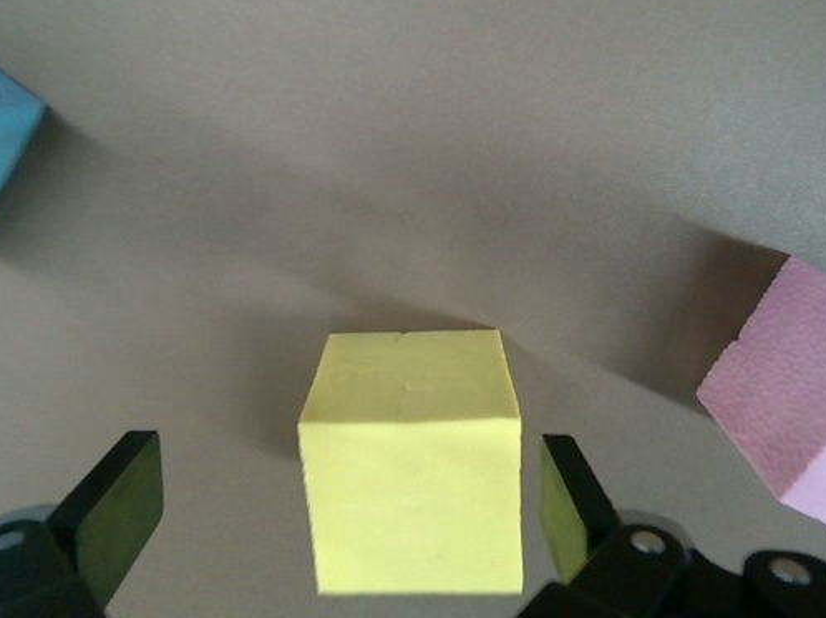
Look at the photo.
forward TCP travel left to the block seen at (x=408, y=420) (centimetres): 1.4
